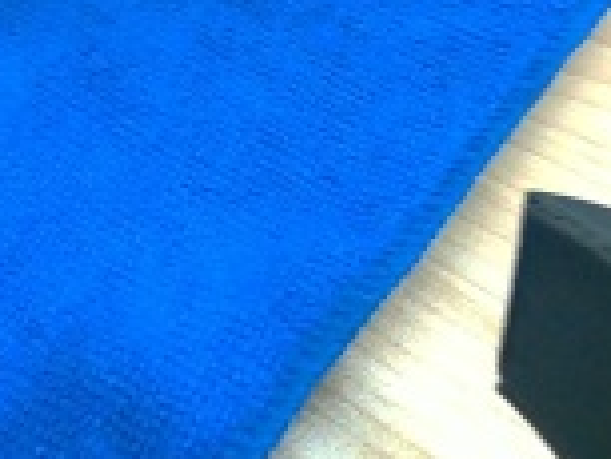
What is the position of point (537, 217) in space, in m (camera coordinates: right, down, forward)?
(0.022, -0.001, 0.092)

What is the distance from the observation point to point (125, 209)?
137mm

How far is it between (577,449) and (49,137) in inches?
3.61

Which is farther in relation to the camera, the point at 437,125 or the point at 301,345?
the point at 437,125

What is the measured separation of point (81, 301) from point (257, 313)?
1.05 inches

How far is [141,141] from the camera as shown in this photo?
0.470 ft

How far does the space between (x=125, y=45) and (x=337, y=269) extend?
0.182ft

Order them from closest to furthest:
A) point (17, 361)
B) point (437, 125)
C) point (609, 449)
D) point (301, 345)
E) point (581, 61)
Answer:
1. point (609, 449)
2. point (17, 361)
3. point (301, 345)
4. point (437, 125)
5. point (581, 61)

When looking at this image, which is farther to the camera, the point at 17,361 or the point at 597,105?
the point at 597,105

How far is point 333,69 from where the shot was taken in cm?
15.7

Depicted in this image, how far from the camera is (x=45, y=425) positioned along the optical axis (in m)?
0.103

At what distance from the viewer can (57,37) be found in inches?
5.98

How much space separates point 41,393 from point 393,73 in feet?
0.281

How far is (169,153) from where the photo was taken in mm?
143

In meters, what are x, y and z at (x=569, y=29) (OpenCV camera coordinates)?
(0.046, -0.036, 0.169)

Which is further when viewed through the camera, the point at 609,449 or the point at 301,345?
the point at 301,345

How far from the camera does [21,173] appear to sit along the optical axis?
0.135 m

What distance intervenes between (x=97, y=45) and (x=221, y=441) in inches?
3.05

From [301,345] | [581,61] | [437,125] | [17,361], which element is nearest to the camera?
[17,361]

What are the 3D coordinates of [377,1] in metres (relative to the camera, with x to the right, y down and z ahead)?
(0.013, -0.042, 0.165)

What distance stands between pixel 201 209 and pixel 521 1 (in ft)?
0.243

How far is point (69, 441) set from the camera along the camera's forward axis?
101 mm

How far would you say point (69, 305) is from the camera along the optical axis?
4.56 inches
